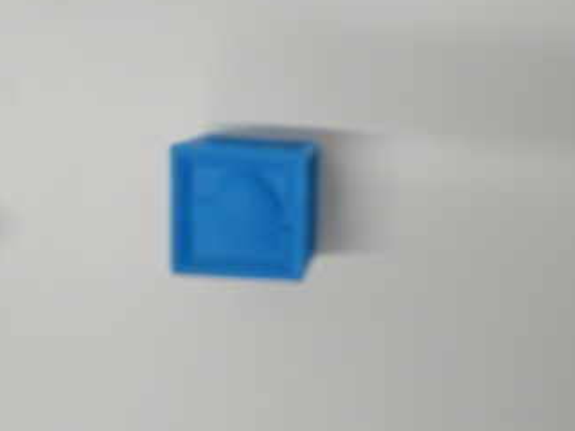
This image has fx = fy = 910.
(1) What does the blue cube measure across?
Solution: 2.2 inches.
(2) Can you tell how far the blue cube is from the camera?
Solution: 14.4 inches.
